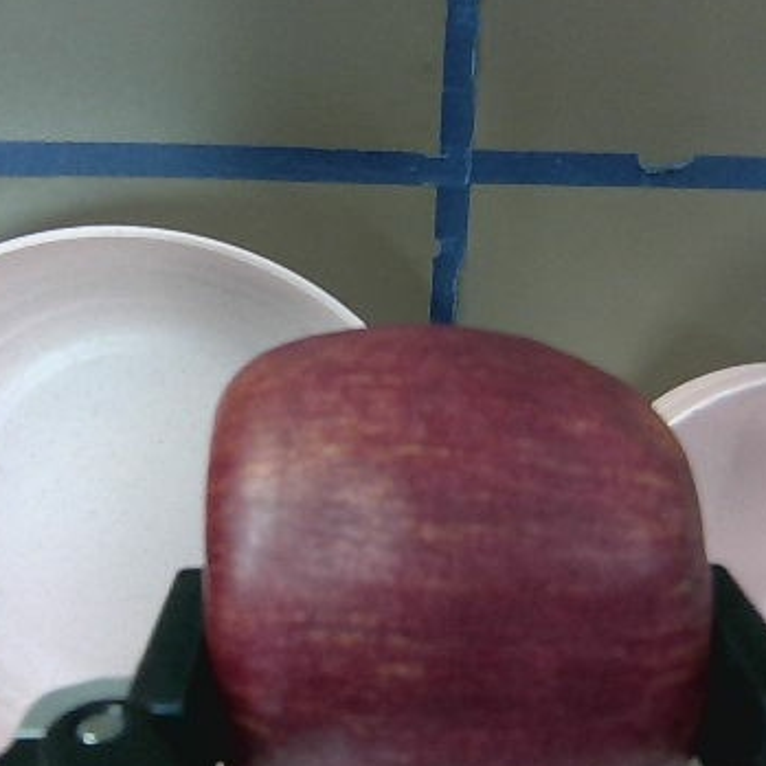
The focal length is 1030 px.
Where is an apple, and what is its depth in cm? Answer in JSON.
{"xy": [457, 593], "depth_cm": 11.9}
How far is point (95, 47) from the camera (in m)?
0.290
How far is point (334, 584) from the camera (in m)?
0.120
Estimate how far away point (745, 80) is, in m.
0.297
